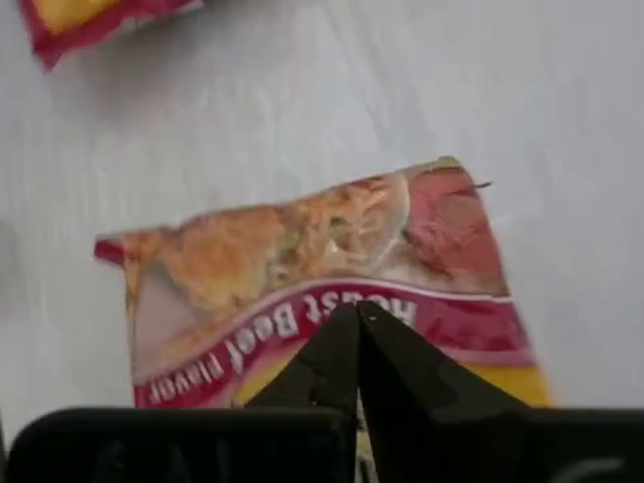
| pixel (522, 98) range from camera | 18 centimeters |
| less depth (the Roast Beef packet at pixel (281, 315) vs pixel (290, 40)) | the Roast Beef packet at pixel (281, 315) |
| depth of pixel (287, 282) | 14 centimeters |
